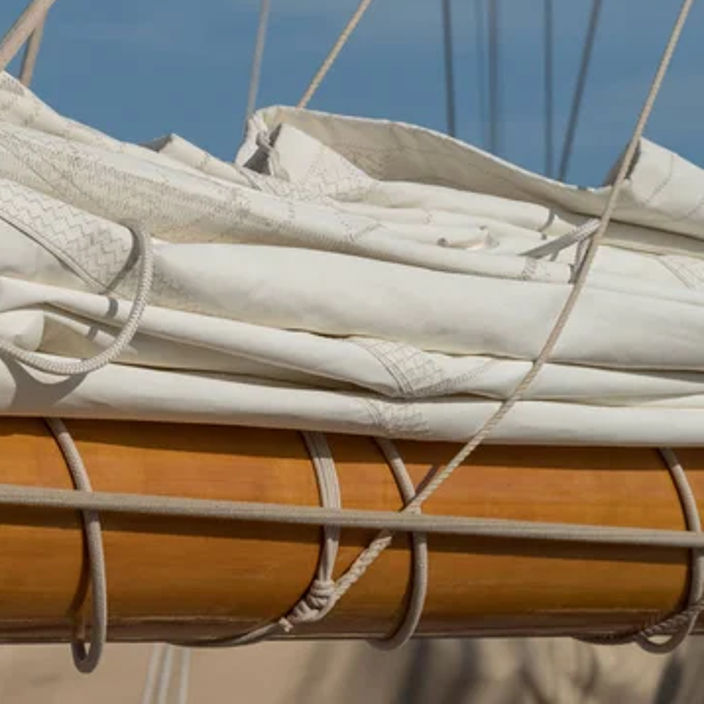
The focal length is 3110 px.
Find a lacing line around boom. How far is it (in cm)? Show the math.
Pixel: (91, 551)
Edges: (63, 423), (97, 665)
Apparent size = √((97 − 63)² + (665 − 423)²) = 244 px
Actual size ≈ 26.3 cm
Distance from the camera = focal length × actual size / apparent size = 3110 × 26.3 / 244 = 335.2 cm
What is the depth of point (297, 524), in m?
3.506
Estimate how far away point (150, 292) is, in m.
3.362
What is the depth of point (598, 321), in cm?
374.1
